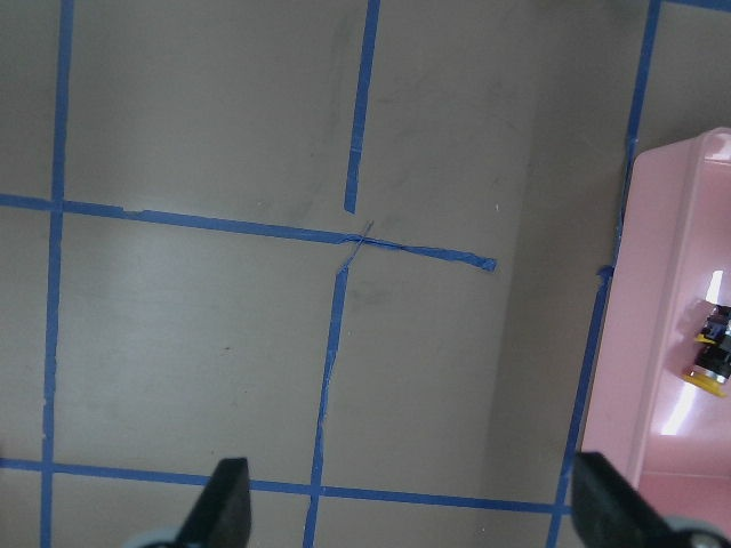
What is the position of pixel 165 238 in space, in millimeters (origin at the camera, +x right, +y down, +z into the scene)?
(-179, -28, 455)

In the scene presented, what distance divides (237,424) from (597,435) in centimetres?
32.6

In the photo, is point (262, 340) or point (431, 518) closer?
point (262, 340)

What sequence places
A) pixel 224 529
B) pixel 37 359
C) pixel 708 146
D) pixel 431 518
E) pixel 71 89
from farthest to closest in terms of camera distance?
pixel 431 518 → pixel 37 359 → pixel 71 89 → pixel 708 146 → pixel 224 529

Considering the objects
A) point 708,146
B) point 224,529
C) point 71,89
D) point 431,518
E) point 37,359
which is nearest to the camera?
point 224,529

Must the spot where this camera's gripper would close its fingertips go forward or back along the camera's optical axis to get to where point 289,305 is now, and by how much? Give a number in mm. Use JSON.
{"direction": "forward", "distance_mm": 311}

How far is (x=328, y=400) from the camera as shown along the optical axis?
1.593 ft

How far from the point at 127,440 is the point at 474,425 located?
32.1 centimetres

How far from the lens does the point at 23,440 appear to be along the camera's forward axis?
477 millimetres

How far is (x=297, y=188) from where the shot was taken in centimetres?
45.4

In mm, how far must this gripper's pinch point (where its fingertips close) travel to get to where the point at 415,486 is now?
375

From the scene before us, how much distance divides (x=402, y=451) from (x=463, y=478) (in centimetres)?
6.5

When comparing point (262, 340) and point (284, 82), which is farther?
point (262, 340)

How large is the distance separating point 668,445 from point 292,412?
0.363 meters

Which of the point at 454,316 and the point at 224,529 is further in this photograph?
the point at 454,316

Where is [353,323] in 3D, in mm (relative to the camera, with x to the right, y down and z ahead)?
(-17, 48, 475)

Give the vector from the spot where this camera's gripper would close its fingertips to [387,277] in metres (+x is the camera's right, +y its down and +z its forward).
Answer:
(0.003, -0.053, 0.311)

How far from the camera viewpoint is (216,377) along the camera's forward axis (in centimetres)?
47.7

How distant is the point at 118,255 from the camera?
0.455 metres

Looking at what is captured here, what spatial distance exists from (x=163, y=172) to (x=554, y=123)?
0.337 metres

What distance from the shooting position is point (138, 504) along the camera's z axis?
19.36 inches

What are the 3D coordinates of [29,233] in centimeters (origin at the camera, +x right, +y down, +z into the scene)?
(-29.3, -3.2, 44.9)

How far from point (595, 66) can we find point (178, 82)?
352 mm

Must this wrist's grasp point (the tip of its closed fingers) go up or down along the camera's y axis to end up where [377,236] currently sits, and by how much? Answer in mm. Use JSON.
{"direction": "up", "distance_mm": 90}

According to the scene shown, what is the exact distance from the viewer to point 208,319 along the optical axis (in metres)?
0.468

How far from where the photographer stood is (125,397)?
476 mm

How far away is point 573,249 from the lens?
1.559 feet
